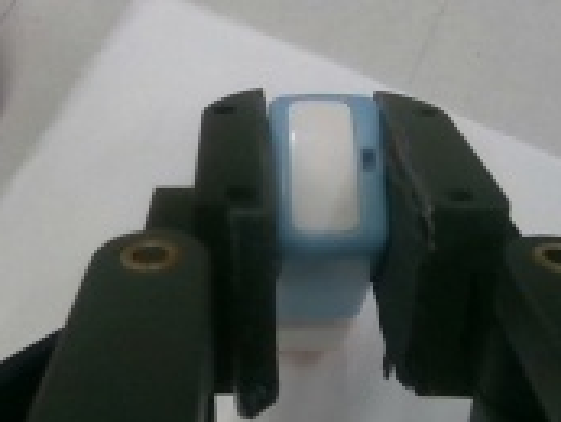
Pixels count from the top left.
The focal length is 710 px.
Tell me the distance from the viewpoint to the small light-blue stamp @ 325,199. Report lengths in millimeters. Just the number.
100
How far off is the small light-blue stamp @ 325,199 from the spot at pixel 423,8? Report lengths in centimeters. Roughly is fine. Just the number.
9
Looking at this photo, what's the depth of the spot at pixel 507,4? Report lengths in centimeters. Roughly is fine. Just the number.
17
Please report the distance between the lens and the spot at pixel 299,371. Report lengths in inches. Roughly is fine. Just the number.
5
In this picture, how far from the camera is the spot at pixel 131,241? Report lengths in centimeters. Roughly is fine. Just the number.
8
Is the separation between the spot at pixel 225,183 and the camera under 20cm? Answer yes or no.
Yes
